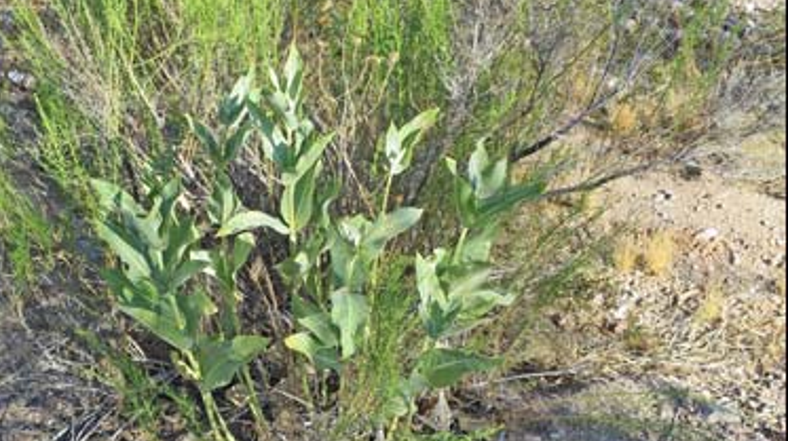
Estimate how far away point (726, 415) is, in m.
2.453
